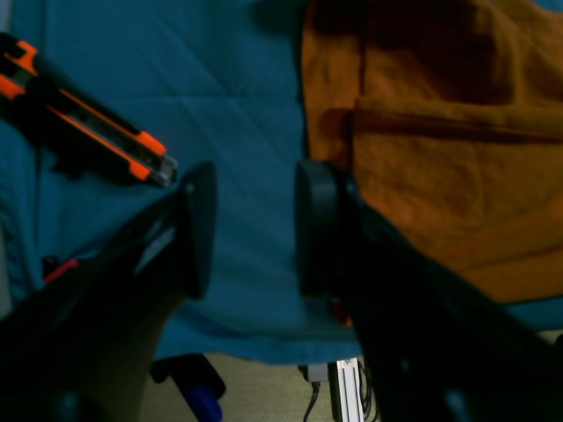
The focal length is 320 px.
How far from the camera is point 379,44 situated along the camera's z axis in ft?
0.827

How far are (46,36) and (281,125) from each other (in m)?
0.191

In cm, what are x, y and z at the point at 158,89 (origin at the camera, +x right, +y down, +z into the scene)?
(-9.3, -9.2, 23.7)

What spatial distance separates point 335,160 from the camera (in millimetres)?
238

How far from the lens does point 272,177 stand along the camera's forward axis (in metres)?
0.235

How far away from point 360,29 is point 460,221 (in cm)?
16.5

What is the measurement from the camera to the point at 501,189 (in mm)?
238

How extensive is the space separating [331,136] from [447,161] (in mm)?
86

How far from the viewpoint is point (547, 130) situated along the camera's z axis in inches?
9.04

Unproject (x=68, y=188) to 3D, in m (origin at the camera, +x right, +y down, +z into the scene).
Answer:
(-0.154, -0.016, 0.222)

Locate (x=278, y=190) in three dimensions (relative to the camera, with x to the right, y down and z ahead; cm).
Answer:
(-0.3, -1.5, 23.4)

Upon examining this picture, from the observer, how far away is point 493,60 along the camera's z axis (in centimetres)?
23.2

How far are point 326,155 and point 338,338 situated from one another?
13.2cm

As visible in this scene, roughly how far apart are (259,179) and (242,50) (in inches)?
4.00

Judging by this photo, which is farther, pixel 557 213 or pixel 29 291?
pixel 557 213

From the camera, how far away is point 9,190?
20.6 cm

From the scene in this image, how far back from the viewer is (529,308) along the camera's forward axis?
0.788 ft

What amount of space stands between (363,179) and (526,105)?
135 millimetres

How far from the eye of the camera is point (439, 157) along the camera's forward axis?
0.237 meters

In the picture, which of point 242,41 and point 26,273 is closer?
point 26,273
